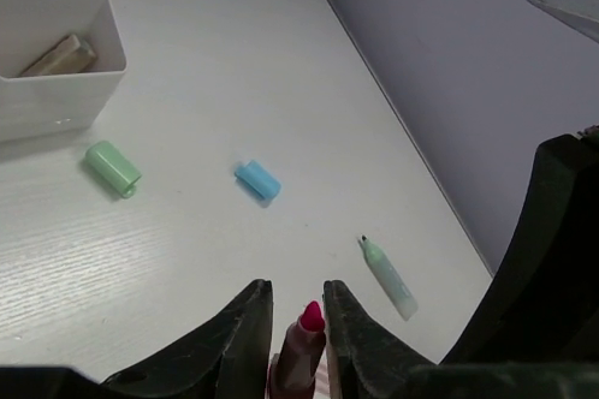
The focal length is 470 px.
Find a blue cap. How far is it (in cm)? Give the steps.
Pixel: (251, 174)
Edge pixels: (241, 164), (276, 196)
Span in the image = sqrt((276 - 241)**2 + (196 - 164)**2) = 47 px
Physical span ~ 4.5 cm
Distance from the camera = focal length * physical span / span in the image = 470 * 4.5 / 47 = 45.0 cm
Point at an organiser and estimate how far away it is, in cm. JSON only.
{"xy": [18, 24], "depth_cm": 29.8}
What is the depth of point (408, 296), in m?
0.530
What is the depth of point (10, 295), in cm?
28.9
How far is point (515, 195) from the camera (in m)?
0.707
